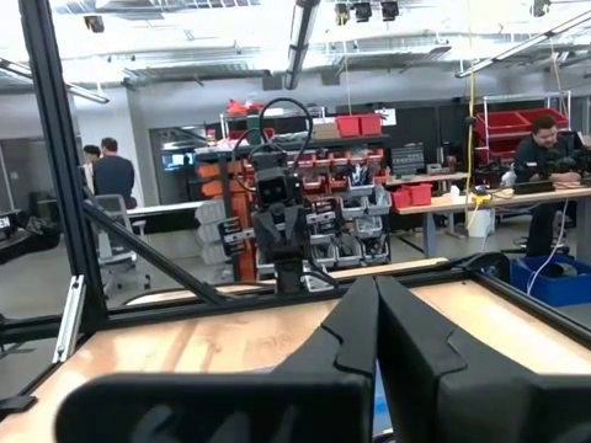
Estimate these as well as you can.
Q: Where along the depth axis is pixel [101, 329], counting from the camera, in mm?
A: about 743 mm
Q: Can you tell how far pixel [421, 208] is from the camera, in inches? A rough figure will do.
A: about 87 in
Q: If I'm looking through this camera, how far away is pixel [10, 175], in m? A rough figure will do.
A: about 4.35 m
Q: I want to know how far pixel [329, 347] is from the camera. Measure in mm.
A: about 66 mm
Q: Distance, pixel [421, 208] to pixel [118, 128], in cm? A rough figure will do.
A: about 372 cm
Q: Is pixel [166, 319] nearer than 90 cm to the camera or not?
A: yes
